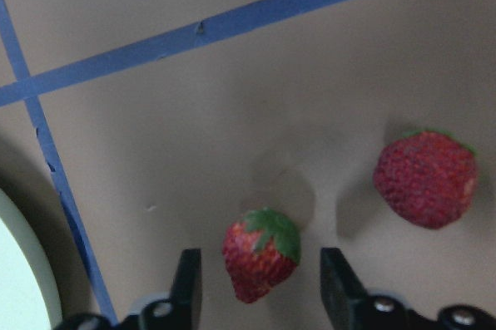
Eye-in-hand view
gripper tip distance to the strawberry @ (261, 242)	0.7 inches
